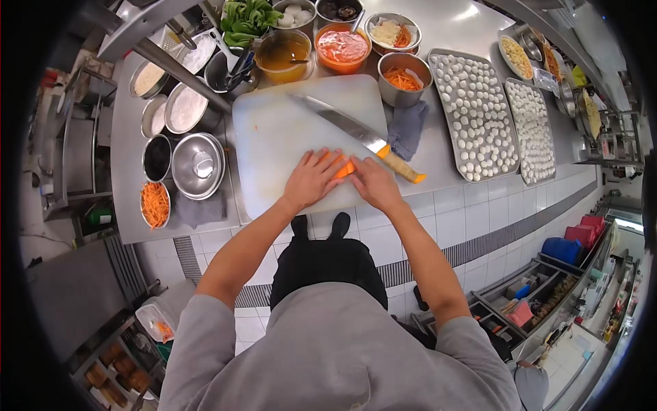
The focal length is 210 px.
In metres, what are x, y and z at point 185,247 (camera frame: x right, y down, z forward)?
(-1.199, 0.358, 1.298)

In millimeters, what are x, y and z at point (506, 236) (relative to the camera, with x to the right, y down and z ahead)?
(1602, 337, 1516)

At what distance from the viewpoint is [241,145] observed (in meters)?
0.485

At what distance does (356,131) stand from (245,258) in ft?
1.237

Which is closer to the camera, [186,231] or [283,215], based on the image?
[283,215]

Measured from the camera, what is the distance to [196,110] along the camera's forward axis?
446mm

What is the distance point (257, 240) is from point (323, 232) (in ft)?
3.301

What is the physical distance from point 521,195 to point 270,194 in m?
2.211

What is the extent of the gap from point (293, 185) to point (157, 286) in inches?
74.03

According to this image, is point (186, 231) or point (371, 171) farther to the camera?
point (186, 231)

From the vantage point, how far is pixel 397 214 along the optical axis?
428 mm

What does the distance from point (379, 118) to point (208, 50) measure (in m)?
0.526

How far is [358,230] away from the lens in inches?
54.96

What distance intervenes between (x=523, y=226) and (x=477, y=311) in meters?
1.054

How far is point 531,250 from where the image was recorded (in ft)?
4.955

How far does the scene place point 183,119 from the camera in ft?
1.403

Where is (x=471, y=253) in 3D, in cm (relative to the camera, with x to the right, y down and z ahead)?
(117.2, 45.8, 155.4)

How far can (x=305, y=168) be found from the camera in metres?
0.466

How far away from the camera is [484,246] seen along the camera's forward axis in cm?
154.9

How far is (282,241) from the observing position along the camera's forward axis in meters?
1.279
